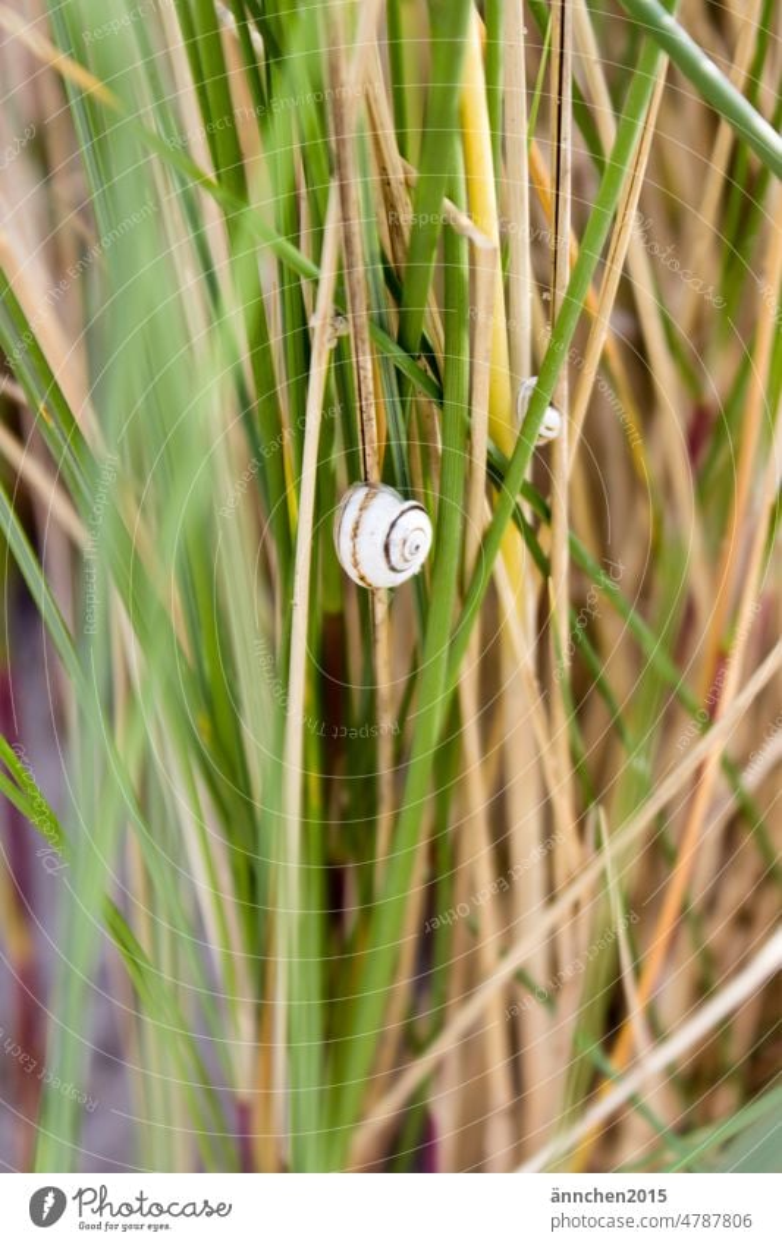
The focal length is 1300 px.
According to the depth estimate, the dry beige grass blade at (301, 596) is 184 mm from the camera.
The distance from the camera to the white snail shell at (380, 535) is 179 mm.
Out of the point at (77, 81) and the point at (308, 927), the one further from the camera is the point at (308, 927).
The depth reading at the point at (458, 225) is 176 mm.
